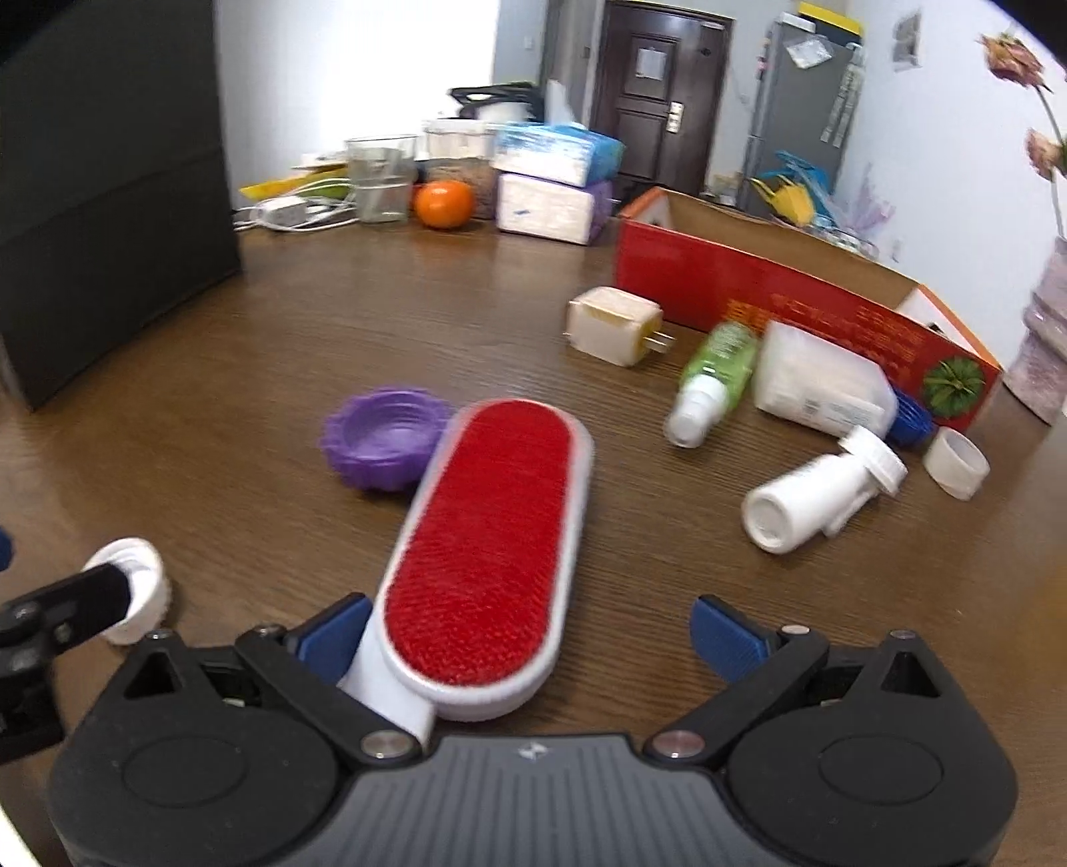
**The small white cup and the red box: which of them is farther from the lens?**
The red box

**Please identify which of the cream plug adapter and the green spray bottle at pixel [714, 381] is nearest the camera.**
The green spray bottle

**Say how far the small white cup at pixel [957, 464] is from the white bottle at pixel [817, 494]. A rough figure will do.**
0.15 metres

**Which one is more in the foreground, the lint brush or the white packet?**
The lint brush

